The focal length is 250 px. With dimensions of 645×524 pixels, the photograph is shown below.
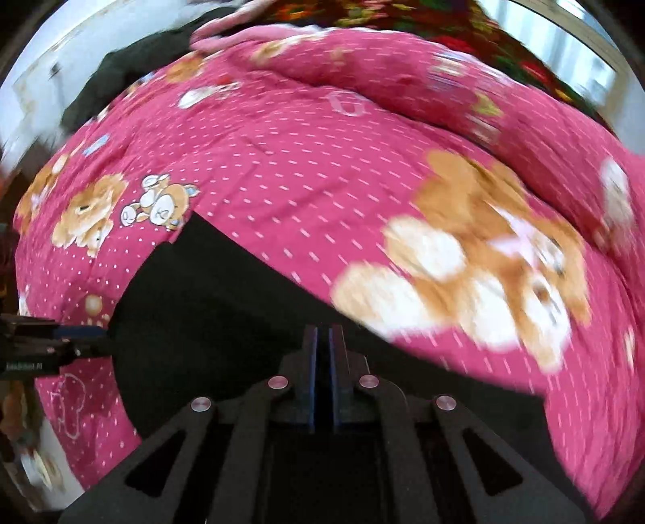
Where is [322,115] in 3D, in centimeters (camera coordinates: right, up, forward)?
(0.2, 19.4, 26.8)

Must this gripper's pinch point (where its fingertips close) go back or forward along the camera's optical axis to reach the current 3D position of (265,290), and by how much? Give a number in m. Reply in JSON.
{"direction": "forward", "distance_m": 0.039}

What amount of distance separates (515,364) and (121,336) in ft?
1.054

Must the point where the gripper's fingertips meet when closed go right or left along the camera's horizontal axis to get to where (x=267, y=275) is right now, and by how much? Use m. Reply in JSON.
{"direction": "left", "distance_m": 0.039}

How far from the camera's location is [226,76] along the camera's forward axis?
33.6cm

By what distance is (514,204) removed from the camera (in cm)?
20.3

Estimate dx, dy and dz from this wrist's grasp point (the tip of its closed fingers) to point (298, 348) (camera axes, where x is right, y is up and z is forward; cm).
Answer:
(-1.5, -1.2, 2.1)

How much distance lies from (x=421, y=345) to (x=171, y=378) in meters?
0.176

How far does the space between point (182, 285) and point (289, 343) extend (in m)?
0.097

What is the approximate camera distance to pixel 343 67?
0.248 metres

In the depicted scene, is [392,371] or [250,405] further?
[392,371]

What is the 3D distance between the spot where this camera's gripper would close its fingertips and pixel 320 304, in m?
0.036

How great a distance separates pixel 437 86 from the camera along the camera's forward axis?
194mm

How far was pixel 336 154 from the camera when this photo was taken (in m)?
0.233

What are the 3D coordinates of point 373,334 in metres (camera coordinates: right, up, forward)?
(0.034, -0.041, 0.153)

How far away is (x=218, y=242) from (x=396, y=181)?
6.53 inches

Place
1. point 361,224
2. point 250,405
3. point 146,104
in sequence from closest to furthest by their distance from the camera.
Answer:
1. point 250,405
2. point 361,224
3. point 146,104

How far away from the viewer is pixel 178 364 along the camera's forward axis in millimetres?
145

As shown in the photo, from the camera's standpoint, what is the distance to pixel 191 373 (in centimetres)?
14.3

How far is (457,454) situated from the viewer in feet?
0.139

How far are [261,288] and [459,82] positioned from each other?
28.4 cm

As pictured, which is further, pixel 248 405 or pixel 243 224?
pixel 243 224

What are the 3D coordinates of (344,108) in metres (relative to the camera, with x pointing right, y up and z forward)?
(0.031, 0.212, 0.274)

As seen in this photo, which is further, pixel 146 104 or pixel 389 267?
pixel 146 104

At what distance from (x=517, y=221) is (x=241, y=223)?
0.872ft

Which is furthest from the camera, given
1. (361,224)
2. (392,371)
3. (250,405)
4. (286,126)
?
(286,126)

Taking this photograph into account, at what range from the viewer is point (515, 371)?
13.4 cm
